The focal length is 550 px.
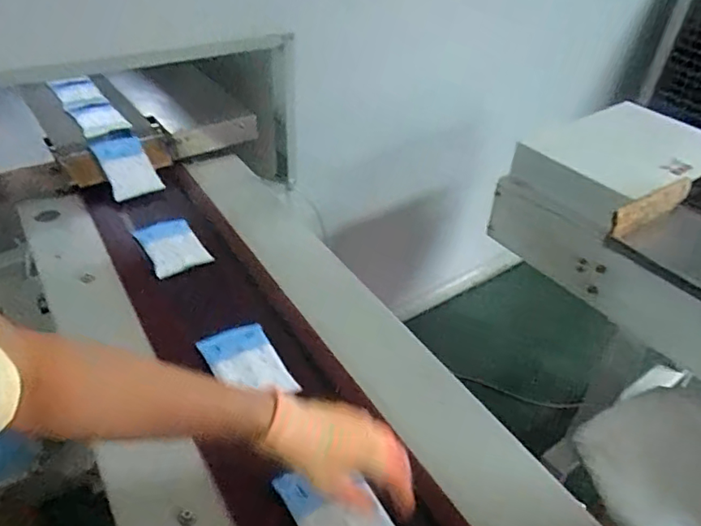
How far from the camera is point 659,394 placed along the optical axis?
103.9 cm

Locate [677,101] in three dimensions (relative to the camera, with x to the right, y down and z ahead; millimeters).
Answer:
(1127, -556, 1889)

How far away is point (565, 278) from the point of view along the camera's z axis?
3.771 ft

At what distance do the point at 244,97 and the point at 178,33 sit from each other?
27.8cm

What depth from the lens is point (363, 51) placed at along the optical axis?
156.5cm

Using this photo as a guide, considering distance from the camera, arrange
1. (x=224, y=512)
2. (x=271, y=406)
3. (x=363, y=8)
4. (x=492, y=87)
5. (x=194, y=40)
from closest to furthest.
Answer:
(x=271, y=406) → (x=224, y=512) → (x=194, y=40) → (x=363, y=8) → (x=492, y=87)

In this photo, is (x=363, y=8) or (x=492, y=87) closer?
(x=363, y=8)

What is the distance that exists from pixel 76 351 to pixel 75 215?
0.582 m

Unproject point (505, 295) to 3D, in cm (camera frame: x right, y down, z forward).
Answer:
(54.3, 11.2, 191.2)

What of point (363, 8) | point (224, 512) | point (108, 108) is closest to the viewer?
point (224, 512)

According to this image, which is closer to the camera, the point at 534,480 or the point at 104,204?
the point at 534,480

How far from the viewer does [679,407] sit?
0.997m

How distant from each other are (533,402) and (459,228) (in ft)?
2.081

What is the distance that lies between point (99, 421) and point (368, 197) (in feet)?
5.462

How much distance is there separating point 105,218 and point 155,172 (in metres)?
0.135

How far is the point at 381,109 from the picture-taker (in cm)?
171.8

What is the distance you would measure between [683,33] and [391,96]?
879 millimetres

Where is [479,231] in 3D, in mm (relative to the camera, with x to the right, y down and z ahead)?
(452, -109, 1912)

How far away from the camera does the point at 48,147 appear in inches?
38.06

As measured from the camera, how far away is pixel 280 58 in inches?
41.64

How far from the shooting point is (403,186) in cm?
194.9

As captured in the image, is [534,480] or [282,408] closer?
[282,408]

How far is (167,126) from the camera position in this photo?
1073 millimetres
